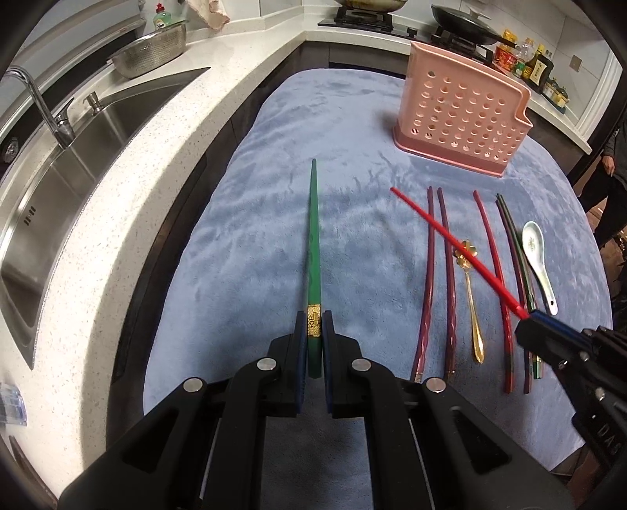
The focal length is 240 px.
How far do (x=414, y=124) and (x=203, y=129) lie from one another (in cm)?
26.3

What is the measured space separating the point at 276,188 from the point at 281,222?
0.047 metres

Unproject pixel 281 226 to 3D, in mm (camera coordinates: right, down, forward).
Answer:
(-30, -27, 224)

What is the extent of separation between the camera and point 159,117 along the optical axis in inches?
10.03

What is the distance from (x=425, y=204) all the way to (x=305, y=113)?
223 millimetres

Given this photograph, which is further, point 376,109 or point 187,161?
point 376,109

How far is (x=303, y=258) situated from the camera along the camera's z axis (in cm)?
20.8

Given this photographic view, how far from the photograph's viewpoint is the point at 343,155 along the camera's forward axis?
274 millimetres

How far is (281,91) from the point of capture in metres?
0.382

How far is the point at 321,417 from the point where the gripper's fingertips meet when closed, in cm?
9.0

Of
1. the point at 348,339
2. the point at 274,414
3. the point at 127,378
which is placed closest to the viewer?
the point at 274,414

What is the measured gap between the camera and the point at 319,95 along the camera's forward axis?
352mm

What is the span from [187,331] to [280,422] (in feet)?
0.351

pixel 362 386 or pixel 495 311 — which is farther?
pixel 495 311

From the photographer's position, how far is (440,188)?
9.81 inches

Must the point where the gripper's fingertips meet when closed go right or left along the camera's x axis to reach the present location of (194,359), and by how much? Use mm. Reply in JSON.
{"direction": "left", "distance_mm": 98}

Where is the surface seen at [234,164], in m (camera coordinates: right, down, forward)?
(-0.102, -0.116, 0.283)

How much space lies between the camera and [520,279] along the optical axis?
197 millimetres

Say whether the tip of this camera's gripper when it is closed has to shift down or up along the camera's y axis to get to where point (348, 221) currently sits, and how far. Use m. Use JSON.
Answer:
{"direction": "up", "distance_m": 0.067}

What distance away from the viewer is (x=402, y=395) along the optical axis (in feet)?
0.202

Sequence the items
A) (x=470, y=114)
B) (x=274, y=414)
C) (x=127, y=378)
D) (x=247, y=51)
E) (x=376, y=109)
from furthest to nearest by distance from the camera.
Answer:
1. (x=247, y=51)
2. (x=376, y=109)
3. (x=470, y=114)
4. (x=127, y=378)
5. (x=274, y=414)

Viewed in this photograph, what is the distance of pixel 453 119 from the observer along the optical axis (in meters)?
0.223

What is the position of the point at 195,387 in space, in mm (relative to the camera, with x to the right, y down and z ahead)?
(-39, 43, 63)

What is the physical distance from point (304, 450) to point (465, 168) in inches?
14.68

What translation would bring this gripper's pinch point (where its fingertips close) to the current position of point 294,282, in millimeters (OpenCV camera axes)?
(-16, -12, 68)

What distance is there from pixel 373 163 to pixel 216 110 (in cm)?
21.9

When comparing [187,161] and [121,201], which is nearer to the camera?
[121,201]
